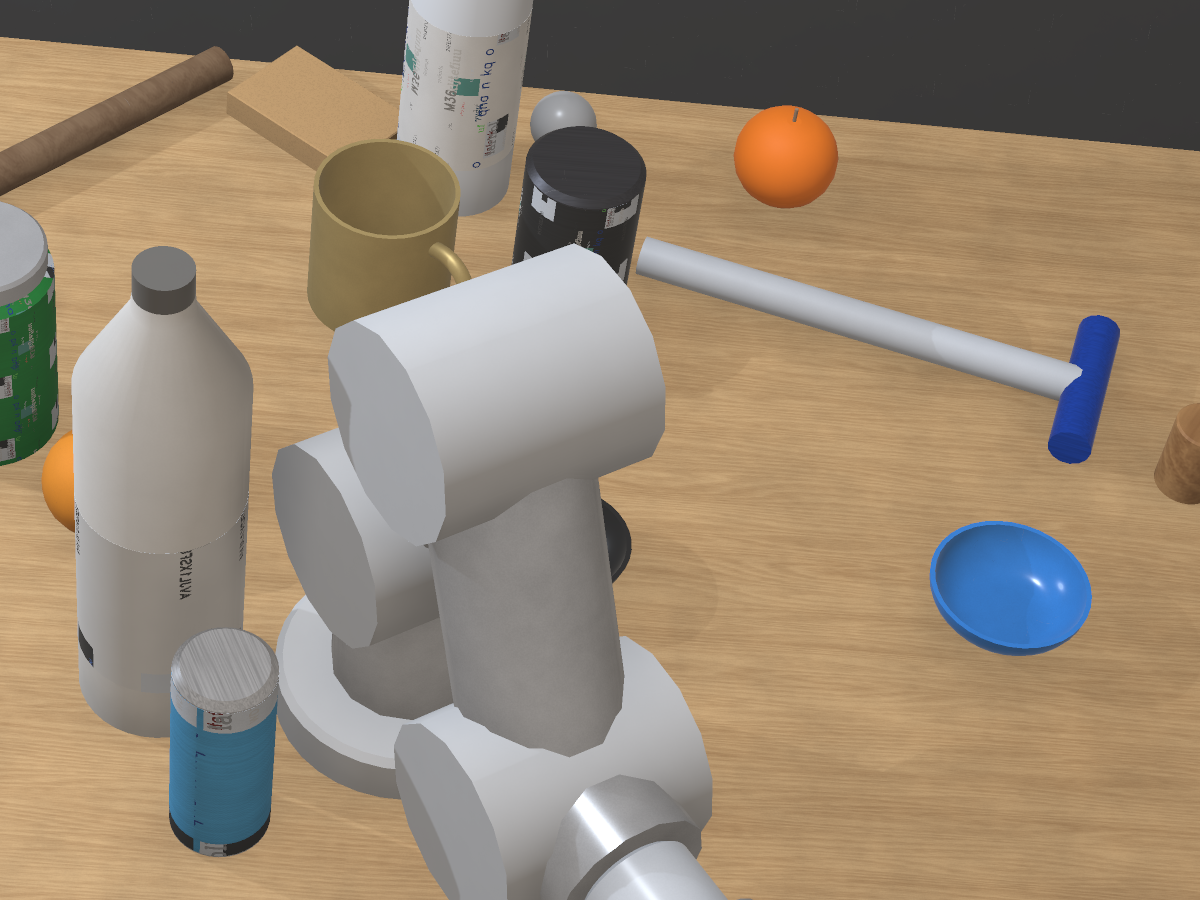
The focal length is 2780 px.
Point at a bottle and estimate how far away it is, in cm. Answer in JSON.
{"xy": [157, 490], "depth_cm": 135.2}
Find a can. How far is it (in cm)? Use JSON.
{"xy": [581, 196], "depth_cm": 166.9}
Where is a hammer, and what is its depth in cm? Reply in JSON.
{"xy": [914, 337], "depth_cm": 175.0}
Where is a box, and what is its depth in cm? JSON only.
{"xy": [310, 108], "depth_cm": 182.7}
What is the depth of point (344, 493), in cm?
135.2
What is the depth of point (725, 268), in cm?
176.5
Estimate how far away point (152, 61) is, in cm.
186.9
